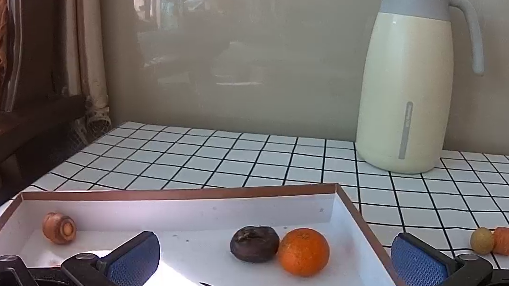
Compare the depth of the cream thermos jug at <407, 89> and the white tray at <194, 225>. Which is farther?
cream thermos jug
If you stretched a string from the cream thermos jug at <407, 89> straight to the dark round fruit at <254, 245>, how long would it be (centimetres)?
28.0
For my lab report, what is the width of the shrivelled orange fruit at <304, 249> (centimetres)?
4.2
